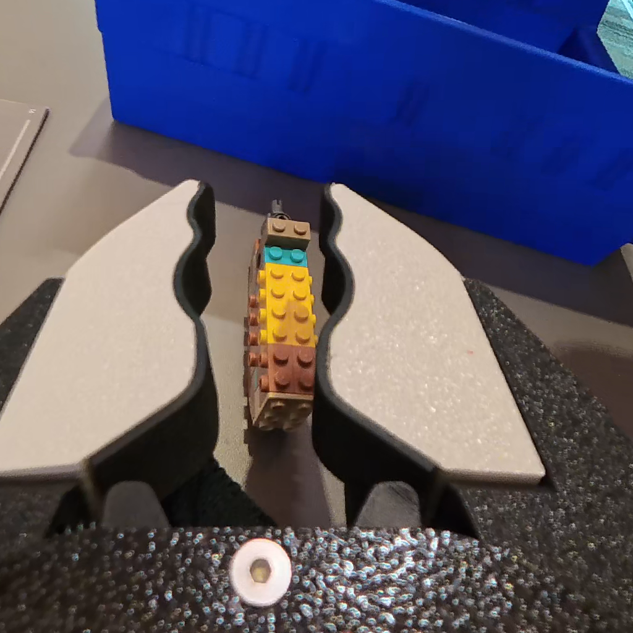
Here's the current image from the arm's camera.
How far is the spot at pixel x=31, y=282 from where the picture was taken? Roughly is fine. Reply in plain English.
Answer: The distance between the lens and the spot at pixel x=31, y=282 is 18cm.
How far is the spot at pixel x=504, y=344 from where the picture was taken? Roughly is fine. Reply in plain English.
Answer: The distance between the lens and the spot at pixel x=504, y=344 is 8cm.
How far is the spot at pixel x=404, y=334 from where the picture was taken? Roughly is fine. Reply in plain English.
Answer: The distance between the lens and the spot at pixel x=404, y=334 is 8cm.
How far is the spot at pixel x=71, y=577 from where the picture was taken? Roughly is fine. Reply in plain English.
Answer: The distance between the lens and the spot at pixel x=71, y=577 is 5cm.
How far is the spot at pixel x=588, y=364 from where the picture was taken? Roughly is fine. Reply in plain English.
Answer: The distance between the lens and the spot at pixel x=588, y=364 is 24cm.
